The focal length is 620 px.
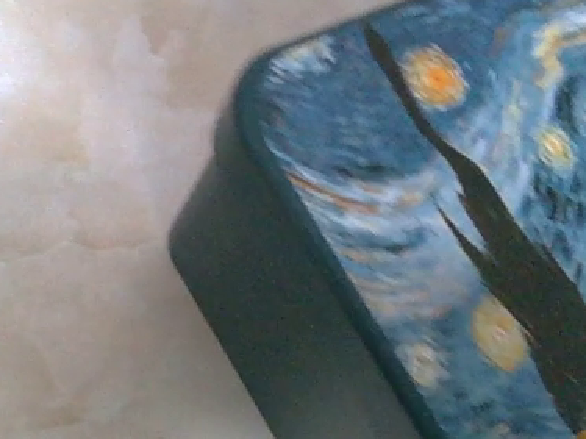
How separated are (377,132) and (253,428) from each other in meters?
0.088

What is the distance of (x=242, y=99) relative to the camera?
0.100 m

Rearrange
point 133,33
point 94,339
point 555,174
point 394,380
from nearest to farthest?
point 394,380
point 555,174
point 94,339
point 133,33

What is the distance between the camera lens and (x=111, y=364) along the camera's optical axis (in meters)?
0.149

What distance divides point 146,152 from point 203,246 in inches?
1.88

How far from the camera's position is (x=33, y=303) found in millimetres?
147

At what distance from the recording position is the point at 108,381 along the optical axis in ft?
0.483

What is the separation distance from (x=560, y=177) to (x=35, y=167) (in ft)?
0.410

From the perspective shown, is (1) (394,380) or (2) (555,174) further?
(2) (555,174)

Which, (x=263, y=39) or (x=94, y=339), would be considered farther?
(x=263, y=39)

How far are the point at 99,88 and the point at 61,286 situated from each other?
59 millimetres

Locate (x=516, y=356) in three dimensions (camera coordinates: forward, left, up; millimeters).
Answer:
(101, -36, -22)

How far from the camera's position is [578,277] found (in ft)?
0.368

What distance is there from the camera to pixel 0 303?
144 millimetres

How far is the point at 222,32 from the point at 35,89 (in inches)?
2.42

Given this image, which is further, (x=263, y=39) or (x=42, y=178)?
(x=263, y=39)

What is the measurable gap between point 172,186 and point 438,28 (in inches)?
3.31

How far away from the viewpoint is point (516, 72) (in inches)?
4.88

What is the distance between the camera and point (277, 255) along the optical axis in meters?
0.106

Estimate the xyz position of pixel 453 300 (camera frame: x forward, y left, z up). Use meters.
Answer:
(0.101, -0.026, -0.013)

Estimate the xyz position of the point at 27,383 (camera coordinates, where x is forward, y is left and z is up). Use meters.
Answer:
(0.140, 0.063, -0.039)

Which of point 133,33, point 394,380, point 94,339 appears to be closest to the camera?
point 394,380

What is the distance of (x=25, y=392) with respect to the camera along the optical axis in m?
0.140
